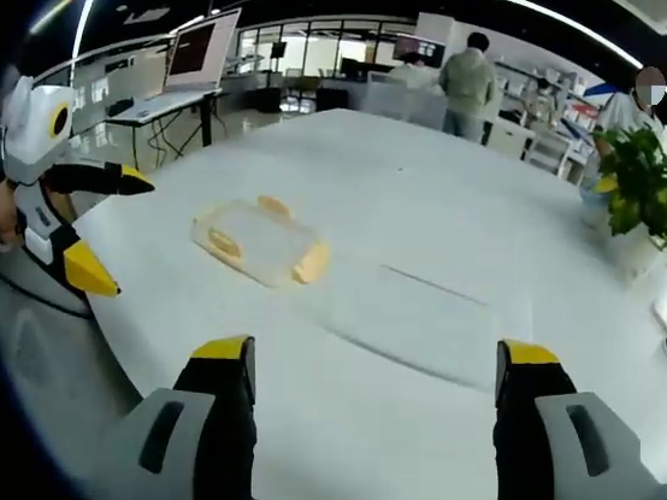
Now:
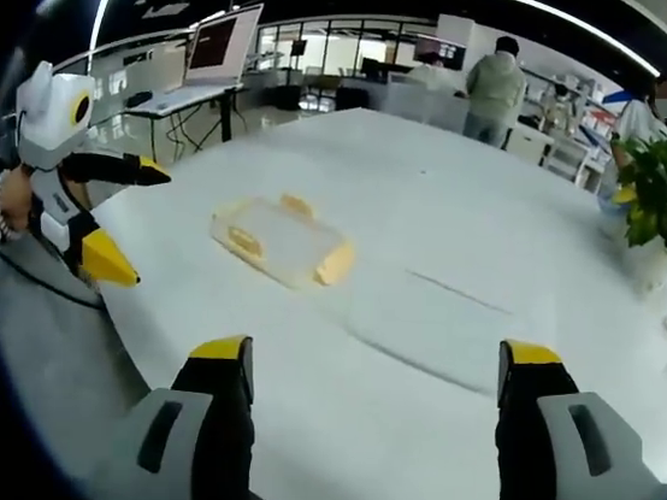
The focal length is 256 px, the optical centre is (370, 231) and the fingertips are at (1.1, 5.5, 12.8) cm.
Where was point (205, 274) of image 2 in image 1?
[186, 278]
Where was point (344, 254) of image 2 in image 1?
[322, 253]
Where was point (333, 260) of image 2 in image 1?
[311, 259]
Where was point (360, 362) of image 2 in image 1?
[341, 358]
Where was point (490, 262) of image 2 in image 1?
[469, 256]
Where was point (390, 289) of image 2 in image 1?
[368, 286]
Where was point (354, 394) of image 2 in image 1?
[337, 390]
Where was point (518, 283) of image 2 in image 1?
[497, 276]
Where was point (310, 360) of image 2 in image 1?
[291, 358]
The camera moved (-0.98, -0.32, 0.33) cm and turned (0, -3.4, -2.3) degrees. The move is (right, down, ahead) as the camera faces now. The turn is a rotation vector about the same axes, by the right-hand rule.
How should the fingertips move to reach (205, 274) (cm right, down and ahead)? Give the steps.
In image 1: (186, 278)
Lens distortion: too large to triangulate
Estimated depth ≈ 24.1 cm
Right of the camera ≈ -18.6 cm
Down from the camera ≈ 4.8 cm
Offset = (right, down, depth) - fingertips = (-18.6, 4.8, 24.1) - (1.1, 5.5, 12.8) = (-19.7, -0.7, 11.3) cm
Between the fingers? no
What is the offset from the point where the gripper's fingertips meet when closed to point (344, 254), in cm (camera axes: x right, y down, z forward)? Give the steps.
In image 1: (322, 253)
Lens distortion: small
Corrected for the turn = (322, 253) rotated by (0, 3.4, 2.3) degrees = (337, 251)
Disparity in x = 337 - 344 = -7 px, too small to triangulate
Estimated depth ≈ 29.5 cm
Right of the camera = (x - centre x) * depth / focal length = (344 - 370) * 29.5 / 256 = -3.0 cm
Down from the camera = (y - centre y) * depth / focal length = (254 - 231) * 29.5 / 256 = 2.7 cm
Offset = (right, down, depth) - fingertips = (-3.0, 2.7, 29.5) - (1.1, 5.5, 12.8) = (-4.1, -2.8, 16.7) cm
Between the fingers? no
